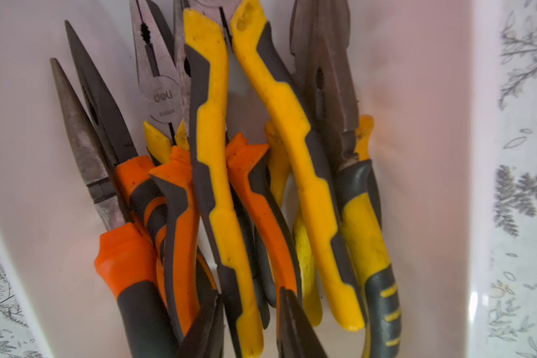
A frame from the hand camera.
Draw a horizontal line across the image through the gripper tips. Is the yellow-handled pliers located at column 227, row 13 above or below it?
above
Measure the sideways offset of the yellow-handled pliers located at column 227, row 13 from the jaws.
left: 0.5 in
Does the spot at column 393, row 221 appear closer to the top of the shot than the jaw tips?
yes
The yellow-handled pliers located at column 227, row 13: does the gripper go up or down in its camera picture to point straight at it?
up
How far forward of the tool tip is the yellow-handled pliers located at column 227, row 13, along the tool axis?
1.8 in
